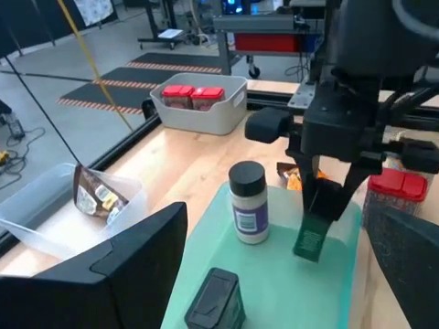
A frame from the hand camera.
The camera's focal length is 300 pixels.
The side-to-side move that centers the gripper on the dark block at (x=312, y=239) is 2.4 inches to the right.
From the hand camera's perspective, the dark block at (x=312, y=239) is offset from the gripper centerline by 5.2 inches down.
Along the tool axis, the dark block at (x=312, y=239) sits beyond the tool tip by 7.2 inches.
